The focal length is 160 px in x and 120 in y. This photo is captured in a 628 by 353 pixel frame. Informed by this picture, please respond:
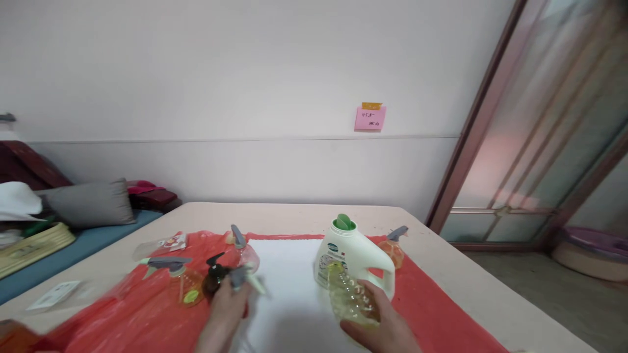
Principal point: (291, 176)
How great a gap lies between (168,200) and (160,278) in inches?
24.24

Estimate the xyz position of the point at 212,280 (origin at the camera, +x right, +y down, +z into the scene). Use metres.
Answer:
(-0.190, 0.332, 0.374)

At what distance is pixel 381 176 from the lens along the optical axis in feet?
3.19

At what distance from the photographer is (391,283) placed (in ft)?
1.11

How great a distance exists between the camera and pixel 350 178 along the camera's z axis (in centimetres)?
104.9

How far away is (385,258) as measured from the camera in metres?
0.34

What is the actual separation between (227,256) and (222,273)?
5.54 inches

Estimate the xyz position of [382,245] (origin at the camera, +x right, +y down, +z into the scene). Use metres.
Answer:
(0.310, 0.309, 0.526)

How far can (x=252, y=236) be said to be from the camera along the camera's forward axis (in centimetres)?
63.0

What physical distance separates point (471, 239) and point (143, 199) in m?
2.15

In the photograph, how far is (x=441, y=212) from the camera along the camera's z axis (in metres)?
0.93

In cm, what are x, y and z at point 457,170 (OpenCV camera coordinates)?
(87.4, -5.0, 81.7)

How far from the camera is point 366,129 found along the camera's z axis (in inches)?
30.67

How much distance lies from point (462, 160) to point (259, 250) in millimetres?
1104

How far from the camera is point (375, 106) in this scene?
0.73 meters

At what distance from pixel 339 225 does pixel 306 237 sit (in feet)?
1.07

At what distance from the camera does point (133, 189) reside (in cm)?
89.9

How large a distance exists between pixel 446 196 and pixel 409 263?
26.66 inches
